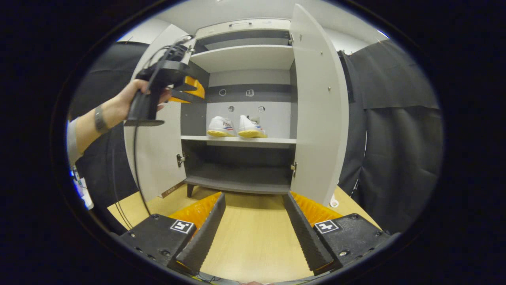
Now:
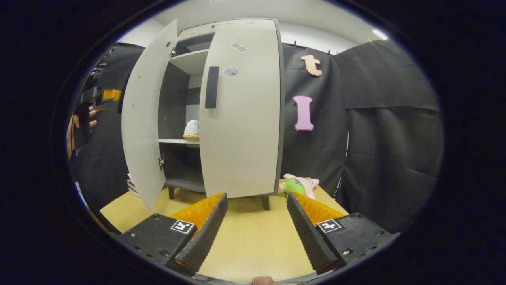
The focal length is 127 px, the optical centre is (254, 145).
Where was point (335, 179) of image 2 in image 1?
[353, 180]
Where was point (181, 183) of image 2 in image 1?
[201, 180]
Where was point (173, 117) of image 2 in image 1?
[195, 115]
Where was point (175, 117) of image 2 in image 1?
[196, 115]
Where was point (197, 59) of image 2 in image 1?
[216, 57]
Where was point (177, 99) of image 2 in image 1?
[198, 97]
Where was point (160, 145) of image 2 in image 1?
[182, 141]
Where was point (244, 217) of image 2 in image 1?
[264, 215]
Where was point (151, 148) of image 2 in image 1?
[172, 144]
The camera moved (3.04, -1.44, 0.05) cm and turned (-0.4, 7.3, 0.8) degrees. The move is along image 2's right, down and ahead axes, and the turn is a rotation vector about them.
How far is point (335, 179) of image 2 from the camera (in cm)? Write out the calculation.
Same point in image 1: (353, 180)
Lens distortion: too large to triangulate
Depth ≈ 101.3 cm
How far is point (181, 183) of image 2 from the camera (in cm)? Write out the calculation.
Same point in image 1: (201, 180)
Lens distortion: too large to triangulate
Depth ≈ 44.9 cm
